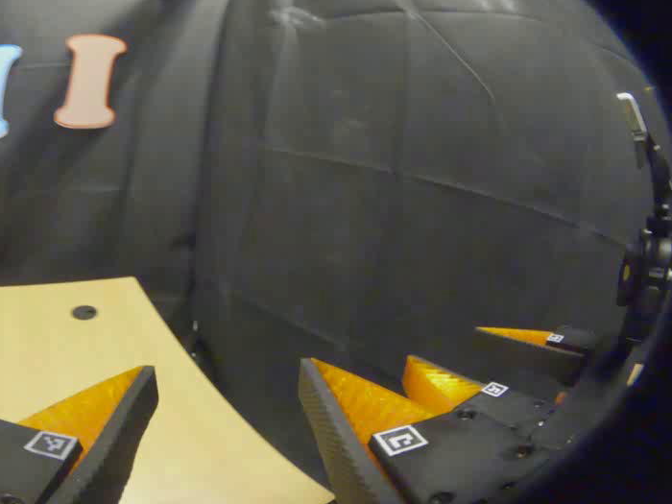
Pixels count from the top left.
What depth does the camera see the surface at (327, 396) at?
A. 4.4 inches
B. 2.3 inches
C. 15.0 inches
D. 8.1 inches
A
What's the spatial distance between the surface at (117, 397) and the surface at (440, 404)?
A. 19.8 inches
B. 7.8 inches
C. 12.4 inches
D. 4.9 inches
D
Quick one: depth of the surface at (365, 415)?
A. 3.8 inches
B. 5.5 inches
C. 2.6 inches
A
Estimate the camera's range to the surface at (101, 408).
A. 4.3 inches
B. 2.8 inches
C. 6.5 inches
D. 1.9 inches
B
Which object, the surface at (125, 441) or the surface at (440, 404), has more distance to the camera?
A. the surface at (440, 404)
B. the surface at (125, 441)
A
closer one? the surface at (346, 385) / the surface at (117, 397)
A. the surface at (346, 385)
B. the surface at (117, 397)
B
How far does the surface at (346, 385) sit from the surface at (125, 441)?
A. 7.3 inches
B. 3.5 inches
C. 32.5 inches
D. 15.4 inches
B
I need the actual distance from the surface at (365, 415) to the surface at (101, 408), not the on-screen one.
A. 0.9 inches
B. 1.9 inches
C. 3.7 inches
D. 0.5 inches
C
